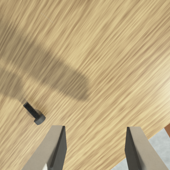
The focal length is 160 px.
[request] Looking at this photo, what's the depth of the spot at pixel (139, 56) (cm)? Digits only.
[reply] 14
[request] So is the spot at pixel (81, 34) further from the camera than 20 centimeters, would you say? Reply YES or NO.
[reply] NO
[request] distance from camera to the bolt located at (35, 114) (cm)? Digits only.
[reply] 16
[request] Find the distance between the spot at pixel (122, 51) and the camera. (Unit: cm) Digits only.
[reply] 14
[request] Which one is more in the foreground, the spot at pixel (69, 92) or the spot at pixel (102, 5)?
[reply] spot at pixel (102, 5)
[request] What's the z-distance of the spot at pixel (133, 116) from the camera (cm)? Digits only.
[reply] 16
[request] Does the spot at pixel (30, 141) lie beyond 10 centimeters of the camera? Reply YES or NO.
[reply] YES
